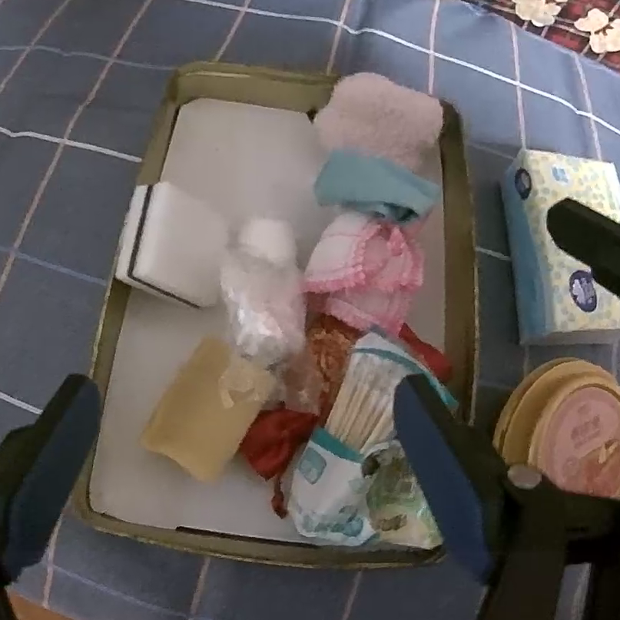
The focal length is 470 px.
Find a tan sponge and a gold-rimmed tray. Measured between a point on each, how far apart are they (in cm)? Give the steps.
Tan sponge: at (201, 418), depth ≈ 20.3 cm
Gold-rimmed tray: at (462, 226), depth ≈ 26.7 cm
Offset in the image plane ≈ 18.0 cm
Depth offset = 26.7 - 20.3 = 6.4 cm
Total distance = sqrt(offset in the image plane^2 + depth offset^2) = sqrt(18.0^2 + 6.4^2) = 19.1 cm
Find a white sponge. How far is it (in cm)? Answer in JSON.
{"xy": [170, 245], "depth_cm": 24.1}
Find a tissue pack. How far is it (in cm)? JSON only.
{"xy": [550, 286], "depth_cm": 24.5}
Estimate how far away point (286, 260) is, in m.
0.264
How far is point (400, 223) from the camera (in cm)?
23.5
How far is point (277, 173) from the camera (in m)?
0.314
